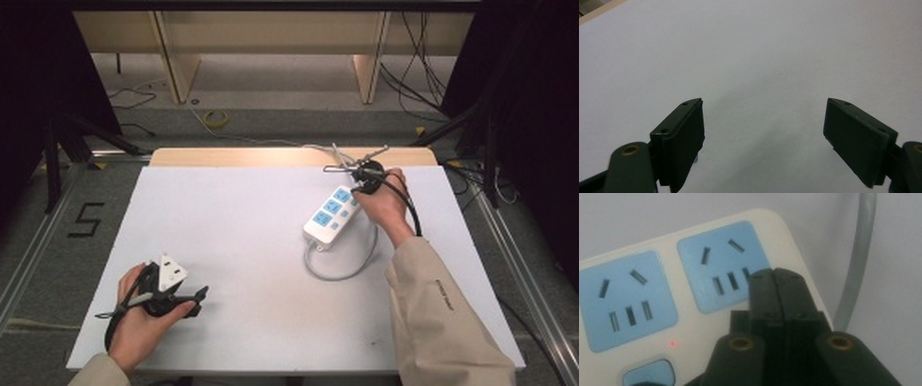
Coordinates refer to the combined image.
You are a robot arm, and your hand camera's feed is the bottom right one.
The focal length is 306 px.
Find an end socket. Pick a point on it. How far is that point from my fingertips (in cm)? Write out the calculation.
Where the fingertips would meet: at (770, 292), depth: about 11.2 cm
End socket: at (723, 267), depth: about 12.6 cm
Forward = object depth - fingertip depth = 12.6 - 11.2 = 1.4 cm
Right of the fingertips: about -1.8 cm
Down from the fingertips: about -0.9 cm
Distance = sqrt(forward^2 + right^2 + down^2) = sqrt(1.4^2 + (-1.8)^2 + (-0.9)^2) = 2.5 cm
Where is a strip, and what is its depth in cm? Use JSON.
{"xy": [625, 309], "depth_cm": 11.7}
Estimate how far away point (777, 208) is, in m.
0.173
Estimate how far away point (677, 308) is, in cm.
11.9
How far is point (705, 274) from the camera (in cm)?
12.5
